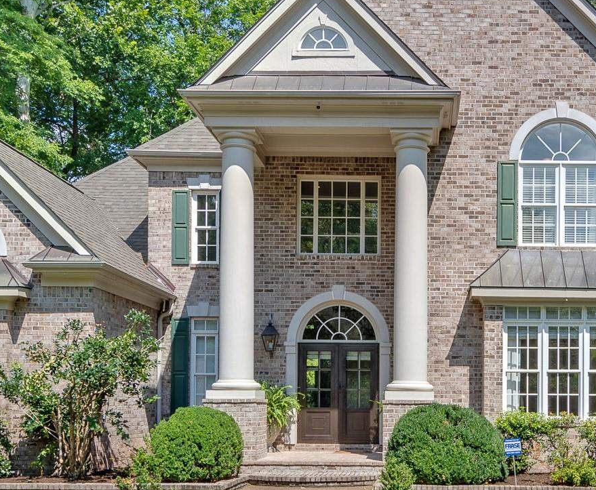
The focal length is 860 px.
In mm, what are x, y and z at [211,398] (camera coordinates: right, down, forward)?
(-1420, 2643, 15462)

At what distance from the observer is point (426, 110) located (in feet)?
50.2

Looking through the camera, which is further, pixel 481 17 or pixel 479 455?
pixel 481 17

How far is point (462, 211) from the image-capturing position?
16438 millimetres

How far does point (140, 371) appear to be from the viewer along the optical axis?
1500 cm

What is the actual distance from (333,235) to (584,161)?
526cm

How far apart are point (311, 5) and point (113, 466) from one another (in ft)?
29.6

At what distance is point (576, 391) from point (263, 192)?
733cm

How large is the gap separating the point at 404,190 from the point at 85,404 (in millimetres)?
6432

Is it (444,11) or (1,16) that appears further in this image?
(1,16)

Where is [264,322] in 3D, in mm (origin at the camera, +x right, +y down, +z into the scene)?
(-607, 1545, 17666)

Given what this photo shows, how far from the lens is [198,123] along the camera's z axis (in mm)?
19745

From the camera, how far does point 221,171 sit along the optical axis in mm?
18581

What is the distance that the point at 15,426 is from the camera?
15.9m

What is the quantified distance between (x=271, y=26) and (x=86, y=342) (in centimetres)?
639

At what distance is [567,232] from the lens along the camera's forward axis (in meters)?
16.1

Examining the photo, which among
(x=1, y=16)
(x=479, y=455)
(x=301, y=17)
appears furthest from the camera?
(x=1, y=16)

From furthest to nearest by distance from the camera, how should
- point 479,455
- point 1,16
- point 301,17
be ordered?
point 1,16, point 301,17, point 479,455

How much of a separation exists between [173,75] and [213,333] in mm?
11099

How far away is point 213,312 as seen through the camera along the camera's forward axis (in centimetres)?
1841

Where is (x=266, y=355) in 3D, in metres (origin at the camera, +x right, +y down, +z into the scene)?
(-0.58, 2.19, 17.64)

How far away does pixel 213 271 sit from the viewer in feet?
61.1
